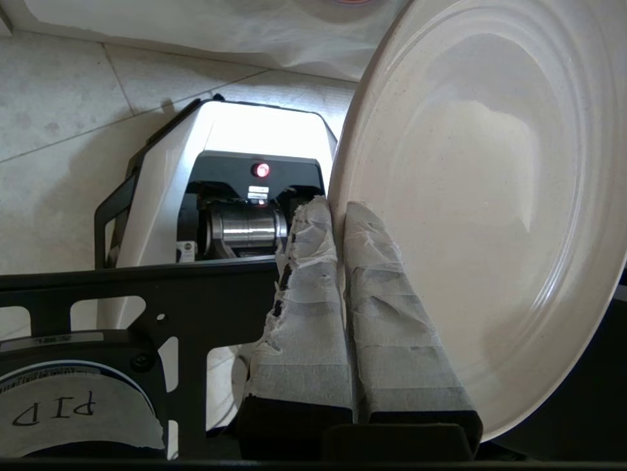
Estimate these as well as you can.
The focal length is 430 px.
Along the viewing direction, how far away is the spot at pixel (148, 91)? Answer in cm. 89.5 cm
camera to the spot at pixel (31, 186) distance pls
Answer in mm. 841 mm
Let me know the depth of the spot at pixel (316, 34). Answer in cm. 58.0 cm
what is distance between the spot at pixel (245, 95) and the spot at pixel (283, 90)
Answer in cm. 9.7 cm
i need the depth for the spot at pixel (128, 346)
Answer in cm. 19.6 cm
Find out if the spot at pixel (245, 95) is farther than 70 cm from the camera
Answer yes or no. yes
